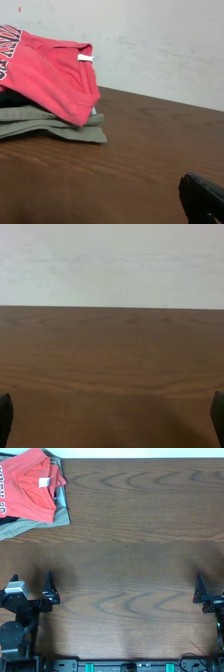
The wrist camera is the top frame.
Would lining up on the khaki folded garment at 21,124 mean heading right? No.
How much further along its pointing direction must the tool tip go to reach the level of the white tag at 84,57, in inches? 11.7 in.
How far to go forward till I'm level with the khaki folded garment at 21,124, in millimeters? 205 mm.
